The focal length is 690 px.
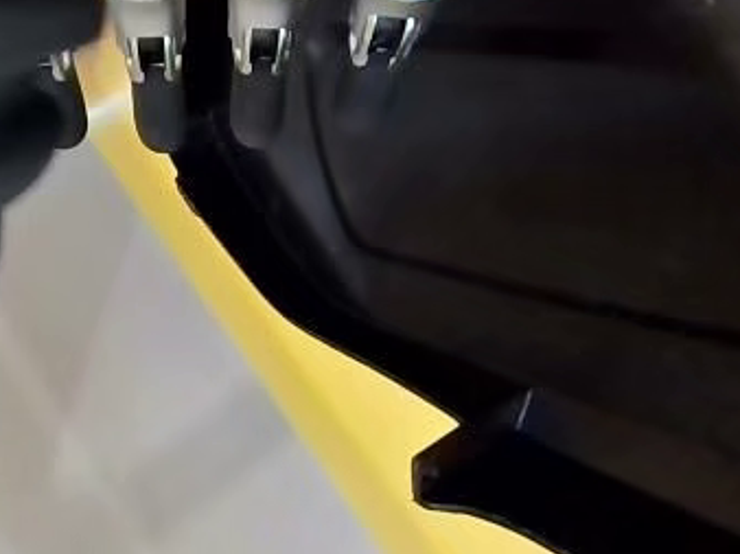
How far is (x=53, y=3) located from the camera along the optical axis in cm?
5.2

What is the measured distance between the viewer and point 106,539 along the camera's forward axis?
27.31 inches

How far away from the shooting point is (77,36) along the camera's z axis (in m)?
0.057

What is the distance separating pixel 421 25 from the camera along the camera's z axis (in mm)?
134

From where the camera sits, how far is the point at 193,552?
72.7 cm
